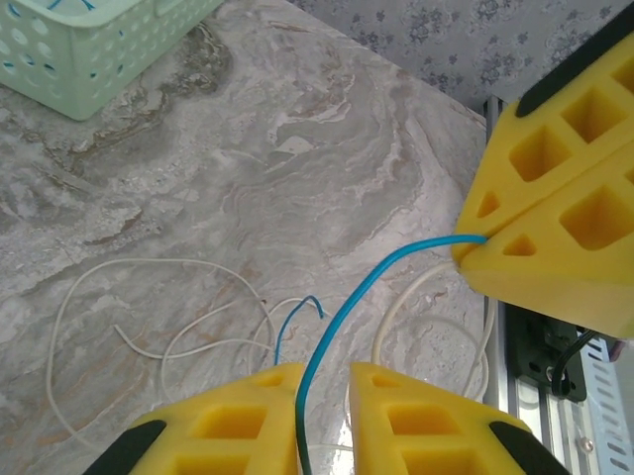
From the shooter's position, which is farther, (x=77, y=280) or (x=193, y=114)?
(x=193, y=114)

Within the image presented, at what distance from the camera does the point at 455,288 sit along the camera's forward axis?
1.062ft

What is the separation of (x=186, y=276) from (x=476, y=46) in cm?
48.8

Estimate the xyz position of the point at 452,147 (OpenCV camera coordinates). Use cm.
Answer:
(14.7, -10.2, 43.7)

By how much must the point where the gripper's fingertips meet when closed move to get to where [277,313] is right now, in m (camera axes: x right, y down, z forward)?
(-0.030, 0.013, 0.158)

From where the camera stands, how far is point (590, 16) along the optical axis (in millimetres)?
459

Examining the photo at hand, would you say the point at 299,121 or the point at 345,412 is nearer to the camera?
the point at 345,412

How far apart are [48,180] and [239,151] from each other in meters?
0.131

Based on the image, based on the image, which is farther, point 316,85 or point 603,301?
point 316,85

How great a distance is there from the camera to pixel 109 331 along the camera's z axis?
0.207m

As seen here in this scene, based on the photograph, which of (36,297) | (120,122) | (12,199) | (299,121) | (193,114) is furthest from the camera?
(299,121)

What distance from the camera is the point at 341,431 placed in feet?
0.743

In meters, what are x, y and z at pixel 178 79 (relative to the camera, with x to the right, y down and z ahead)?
(-0.121, -0.134, 0.327)

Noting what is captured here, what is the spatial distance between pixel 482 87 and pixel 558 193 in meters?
0.548

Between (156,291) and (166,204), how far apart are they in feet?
0.209

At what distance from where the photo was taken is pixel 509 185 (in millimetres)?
86

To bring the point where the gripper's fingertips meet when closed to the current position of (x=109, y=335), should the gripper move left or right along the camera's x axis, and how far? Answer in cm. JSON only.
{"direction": "left", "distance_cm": 11.5}

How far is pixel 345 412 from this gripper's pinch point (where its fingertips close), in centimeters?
15.8

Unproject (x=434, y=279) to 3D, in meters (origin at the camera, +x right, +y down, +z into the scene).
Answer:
(0.093, 0.034, 0.320)

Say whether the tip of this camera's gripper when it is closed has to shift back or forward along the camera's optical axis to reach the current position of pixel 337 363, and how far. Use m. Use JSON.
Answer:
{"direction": "forward", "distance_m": 0.155}

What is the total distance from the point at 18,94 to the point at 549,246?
32.6cm

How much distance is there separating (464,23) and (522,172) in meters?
0.505

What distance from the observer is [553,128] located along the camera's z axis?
8.3 centimetres

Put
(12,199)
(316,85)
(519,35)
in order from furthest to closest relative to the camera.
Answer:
(519,35), (316,85), (12,199)

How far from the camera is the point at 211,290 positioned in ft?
0.791

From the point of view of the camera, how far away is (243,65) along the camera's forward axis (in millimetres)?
369

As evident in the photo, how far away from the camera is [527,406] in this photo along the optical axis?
11.39 inches
